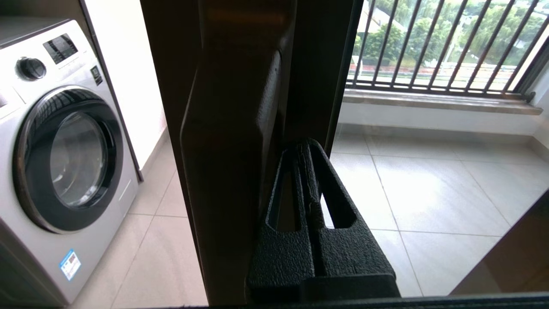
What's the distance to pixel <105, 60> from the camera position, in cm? 110.7 cm
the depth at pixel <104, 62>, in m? 1.104 m
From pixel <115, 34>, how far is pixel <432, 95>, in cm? 196.5 cm
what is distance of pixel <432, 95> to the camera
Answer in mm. 1945 mm
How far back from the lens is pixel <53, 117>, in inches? 31.3 in
